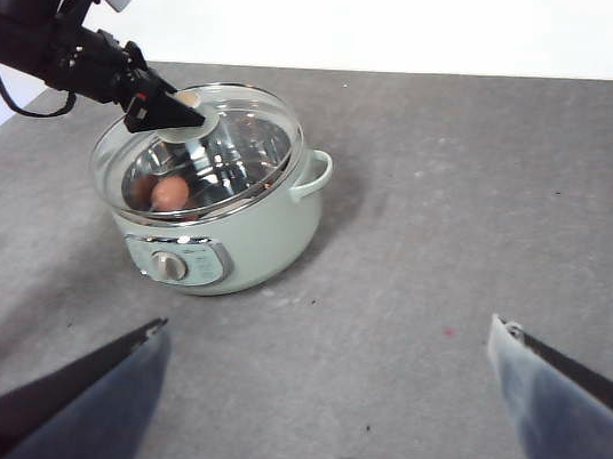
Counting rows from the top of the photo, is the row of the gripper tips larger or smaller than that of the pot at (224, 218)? Larger.
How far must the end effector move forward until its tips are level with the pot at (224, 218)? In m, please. 0.378m.
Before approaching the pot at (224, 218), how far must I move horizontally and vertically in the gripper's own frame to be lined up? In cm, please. Left by 11.7cm, down by 10.4cm.
